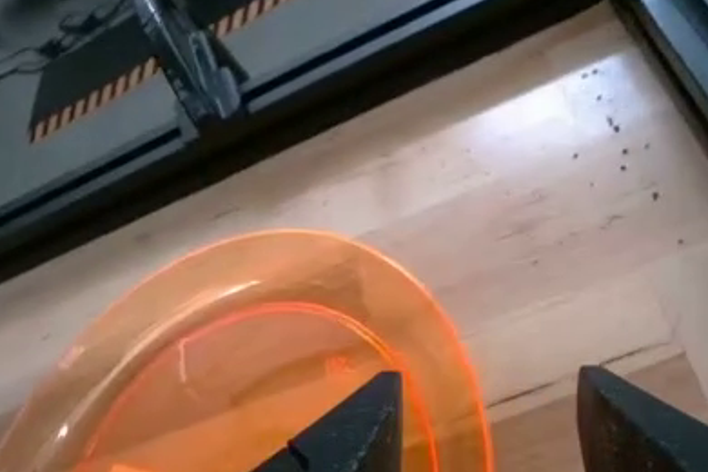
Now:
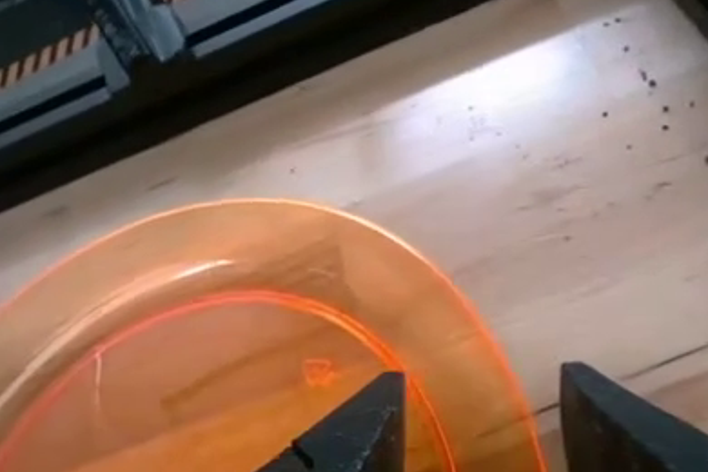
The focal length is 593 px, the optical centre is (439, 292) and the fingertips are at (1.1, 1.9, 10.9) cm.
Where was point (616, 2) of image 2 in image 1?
[595, 55]
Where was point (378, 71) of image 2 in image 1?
[398, 118]
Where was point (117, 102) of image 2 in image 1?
[189, 150]
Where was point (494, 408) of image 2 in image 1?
[465, 399]
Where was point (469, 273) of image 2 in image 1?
[454, 292]
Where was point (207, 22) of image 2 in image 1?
[261, 81]
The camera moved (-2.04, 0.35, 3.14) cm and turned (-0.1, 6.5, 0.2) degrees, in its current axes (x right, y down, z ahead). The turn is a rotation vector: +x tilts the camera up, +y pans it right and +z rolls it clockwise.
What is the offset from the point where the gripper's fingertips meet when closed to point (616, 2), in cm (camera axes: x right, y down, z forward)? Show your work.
Match in image 1: (595, 55)
Lens distortion: small
Without the rotation = (595, 55) rotated by (0.1, -6.5, -0.2) degrees = (524, 59)
Disparity in x = 524 − 616 = -92 px
Pixels from centre = 524 − 439 = 85 px
Depth = (focal length × move right − pixels from centre × move ahead) / disparity = (593 × (-2.04) − 85 × 3.14) / (-92) = (-1209.72 − 266.9) / (-92) = -1476.62 / (-92) = 16.1 cm
Right of the camera = (x − centre x) × depth / focal length = (616 − 439) × 16.1 / 593 = 4.8 cm
Down from the camera = (y − centre y) × depth / focal length = (2 − 292) × 16.1 / 593 = -7.9 cm
Offset = (right, down, depth) − fingertips = (4.8, -7.9, 16.1) − (1.1, 1.9, 10.9) = (3.7, -9.8, 5.2) cm
Would closing now pinch that exact spot? no
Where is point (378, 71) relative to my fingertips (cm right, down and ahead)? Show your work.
Match in image 1: (398, 118)
Lens distortion: small
Without the rotation = (398, 118) rotated by (0.1, -6.5, -0.2) degrees = (329, 115)
Disparity in x = 329 − 378 = -49 px
Pixels from centre = 329 − 439 = -110 px
Depth = (focal length × move right − pixels from centre × move ahead) / disparity = (593 × (-2.04) − (-110) × 3.14) / (-49) = (-1209.72 − (-345.4)) / (-49) = -864.32 / (-49) = 17.6 cm
Right of the camera = (x − centre x) × depth / focal length = (378 − 439) × 17.6 / 593 = -1.8 cm
Down from the camera = (y − centre y) × depth / focal length = (71 − 292) × 17.6 / 593 = -6.6 cm
Offset = (right, down, depth) − fingertips = (-1.8, -6.6, 17.6) − (1.1, 1.9, 10.9) = (-2.9, -8.5, 6.7) cm
Would closing now pinch that exact spot? no
